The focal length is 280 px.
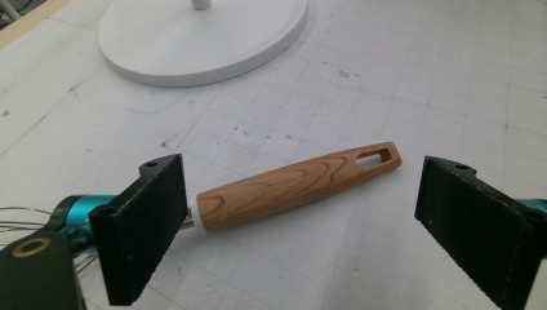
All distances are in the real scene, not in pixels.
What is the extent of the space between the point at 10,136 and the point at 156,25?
153mm

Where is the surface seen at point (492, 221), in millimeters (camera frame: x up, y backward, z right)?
(-16, -69, 54)

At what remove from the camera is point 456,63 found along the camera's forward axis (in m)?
0.22

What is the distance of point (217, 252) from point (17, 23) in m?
0.37

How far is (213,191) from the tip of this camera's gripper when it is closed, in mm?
58

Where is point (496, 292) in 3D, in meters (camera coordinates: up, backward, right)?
(-0.034, -0.068, 0.054)

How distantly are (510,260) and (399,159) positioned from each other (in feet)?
0.34

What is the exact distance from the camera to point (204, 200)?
0.15m

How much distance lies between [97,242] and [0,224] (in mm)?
174

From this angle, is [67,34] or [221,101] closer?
[221,101]

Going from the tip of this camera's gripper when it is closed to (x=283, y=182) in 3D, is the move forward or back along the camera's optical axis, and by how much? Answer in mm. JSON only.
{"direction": "forward", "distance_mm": 39}

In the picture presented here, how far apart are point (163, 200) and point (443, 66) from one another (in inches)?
8.89

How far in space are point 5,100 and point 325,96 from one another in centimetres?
27.5

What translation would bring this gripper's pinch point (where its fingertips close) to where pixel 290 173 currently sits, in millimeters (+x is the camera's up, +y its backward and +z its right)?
(-3, -41, 0)

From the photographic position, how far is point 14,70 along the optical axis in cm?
26.6

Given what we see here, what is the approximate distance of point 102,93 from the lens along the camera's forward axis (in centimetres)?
23.6

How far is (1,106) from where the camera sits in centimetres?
23.8

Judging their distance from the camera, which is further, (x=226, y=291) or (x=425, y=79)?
(x=425, y=79)

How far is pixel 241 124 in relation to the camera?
20.3 centimetres

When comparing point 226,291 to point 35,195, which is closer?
point 226,291

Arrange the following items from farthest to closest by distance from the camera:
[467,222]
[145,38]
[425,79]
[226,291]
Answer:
[145,38], [425,79], [226,291], [467,222]

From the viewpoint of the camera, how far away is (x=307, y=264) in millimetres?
146

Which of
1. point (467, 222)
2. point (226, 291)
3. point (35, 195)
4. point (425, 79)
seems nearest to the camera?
point (467, 222)

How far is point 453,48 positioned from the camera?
0.23m

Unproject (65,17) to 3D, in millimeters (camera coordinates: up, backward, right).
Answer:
(156, -314, -236)

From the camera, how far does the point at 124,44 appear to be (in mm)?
255

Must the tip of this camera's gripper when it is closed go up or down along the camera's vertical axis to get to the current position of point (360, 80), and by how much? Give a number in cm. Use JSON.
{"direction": "up", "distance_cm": 6.5}
